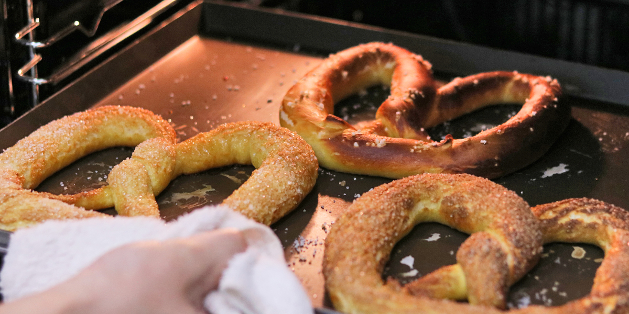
I want to know how far the golden brown pretzel @ (420, 113) is from the camera. Use millimetres. Answer in a sentence.
=> That's 459 mm.
Compute the real length of the golden brown pretzel @ (420, 113). Use millimetres. Tell me briefly.
=> 145 mm, roughly.
